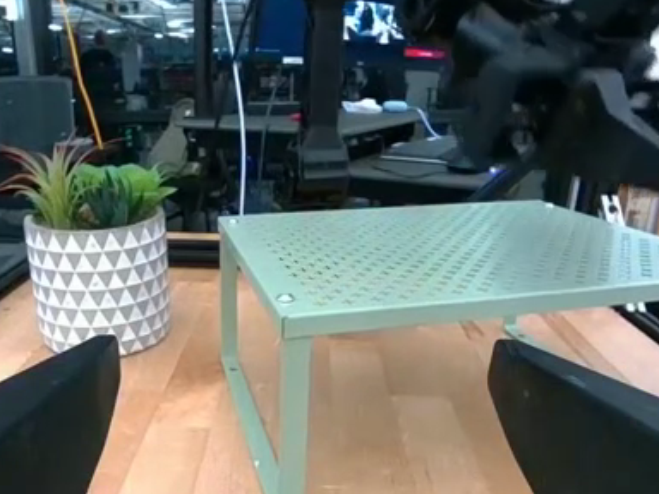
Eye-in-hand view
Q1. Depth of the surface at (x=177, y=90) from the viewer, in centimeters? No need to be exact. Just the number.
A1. 339

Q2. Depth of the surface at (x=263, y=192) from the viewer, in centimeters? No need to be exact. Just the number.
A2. 127

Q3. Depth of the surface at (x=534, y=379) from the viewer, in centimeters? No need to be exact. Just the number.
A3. 10

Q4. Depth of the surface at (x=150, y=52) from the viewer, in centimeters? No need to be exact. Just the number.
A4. 333

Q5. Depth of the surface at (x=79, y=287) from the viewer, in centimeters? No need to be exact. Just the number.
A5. 47

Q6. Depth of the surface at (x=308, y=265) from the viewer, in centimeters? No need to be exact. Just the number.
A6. 36

